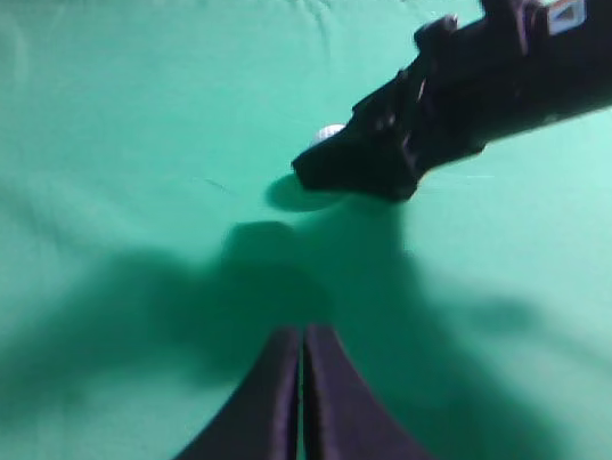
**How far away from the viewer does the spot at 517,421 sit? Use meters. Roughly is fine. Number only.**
0.25

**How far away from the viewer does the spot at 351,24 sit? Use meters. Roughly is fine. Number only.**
0.55

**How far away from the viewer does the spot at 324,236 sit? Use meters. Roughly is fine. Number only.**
0.34

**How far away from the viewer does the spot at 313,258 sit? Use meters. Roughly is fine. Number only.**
0.33

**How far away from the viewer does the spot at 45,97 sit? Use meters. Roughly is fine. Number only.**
0.46

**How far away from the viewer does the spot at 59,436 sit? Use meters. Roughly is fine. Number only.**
0.26

